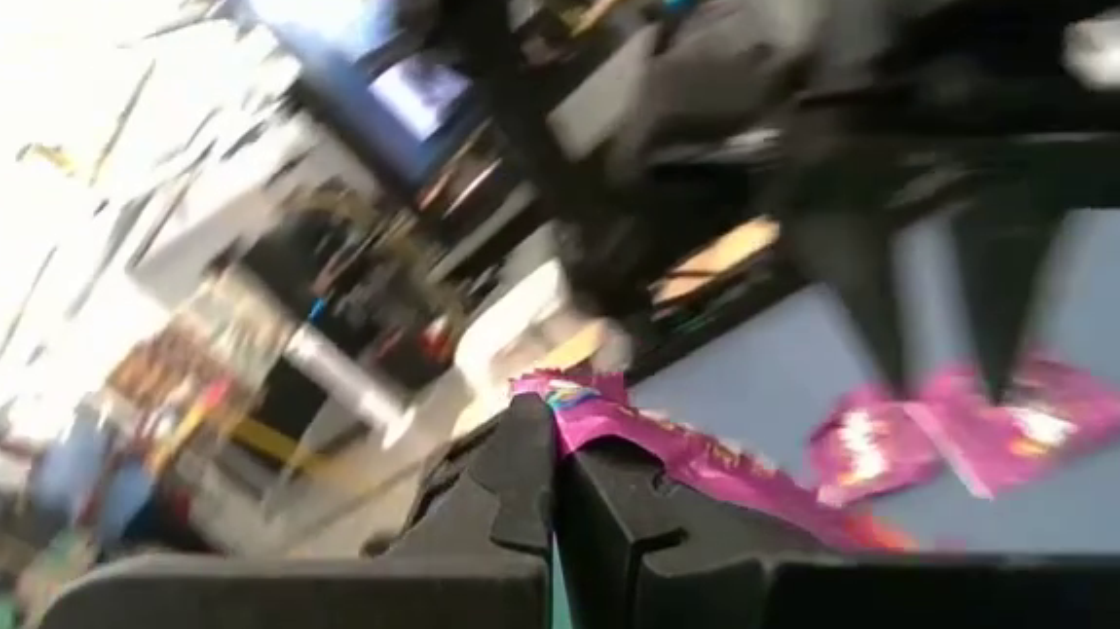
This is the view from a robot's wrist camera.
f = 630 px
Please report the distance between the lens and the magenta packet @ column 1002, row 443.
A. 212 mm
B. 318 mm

B.

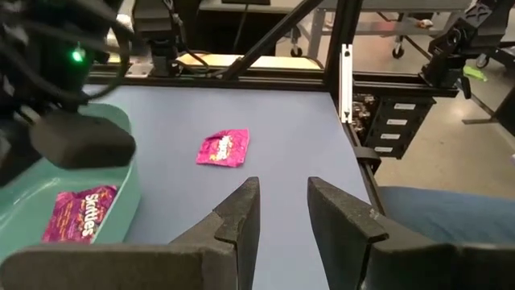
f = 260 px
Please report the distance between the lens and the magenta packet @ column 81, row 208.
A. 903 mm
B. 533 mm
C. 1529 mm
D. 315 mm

D.

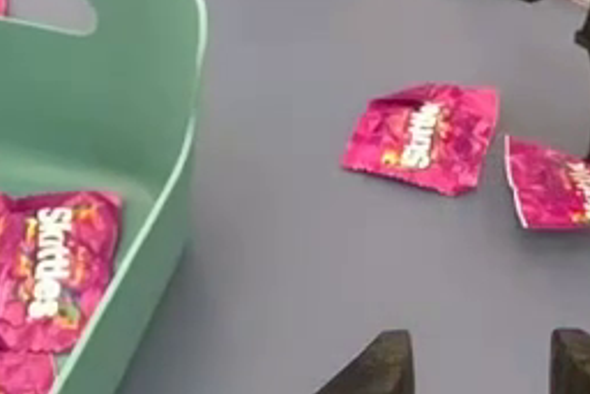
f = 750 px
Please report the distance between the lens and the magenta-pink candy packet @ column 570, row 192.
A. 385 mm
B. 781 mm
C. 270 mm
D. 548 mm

A.

